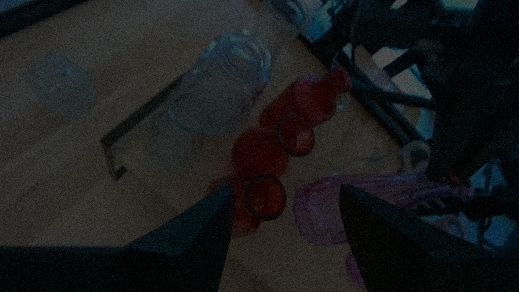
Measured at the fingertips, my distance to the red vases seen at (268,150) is sixteen centimetres.
